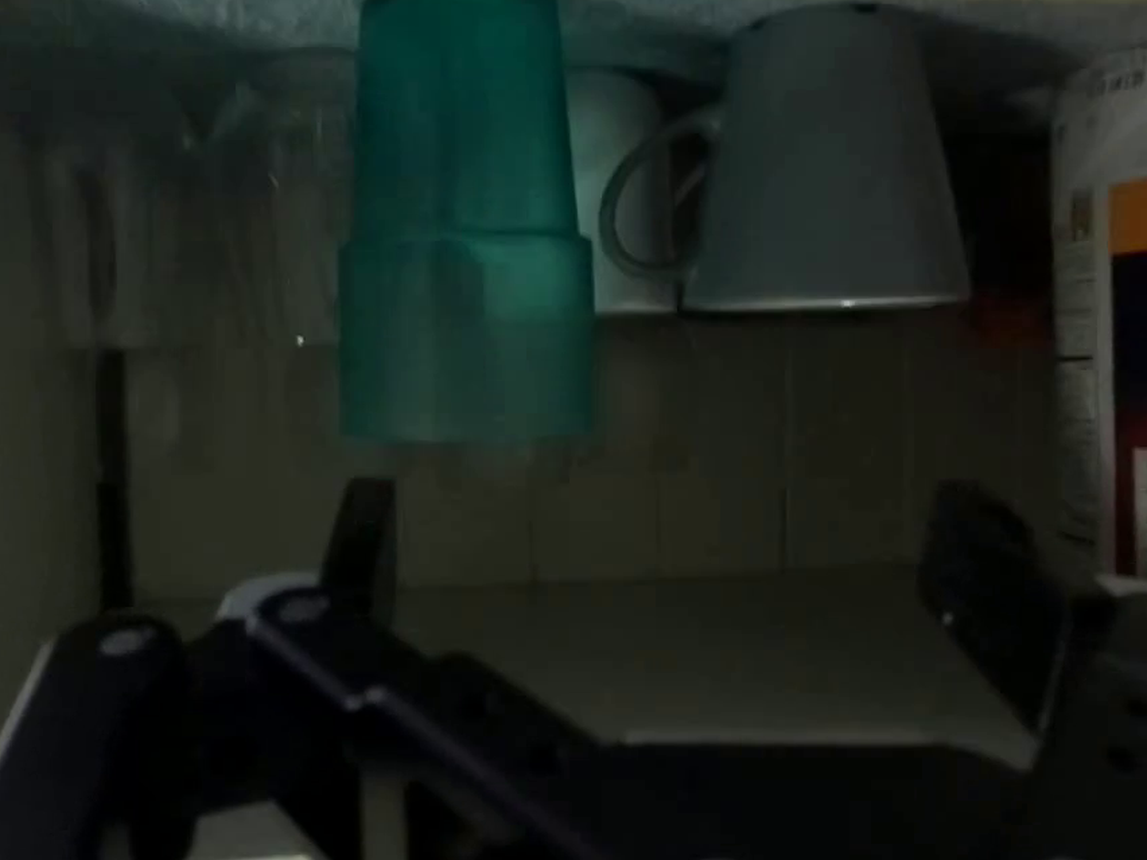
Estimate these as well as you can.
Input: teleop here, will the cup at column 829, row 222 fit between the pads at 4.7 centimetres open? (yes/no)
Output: no
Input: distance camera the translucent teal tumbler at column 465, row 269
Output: 0.293 metres from the camera.
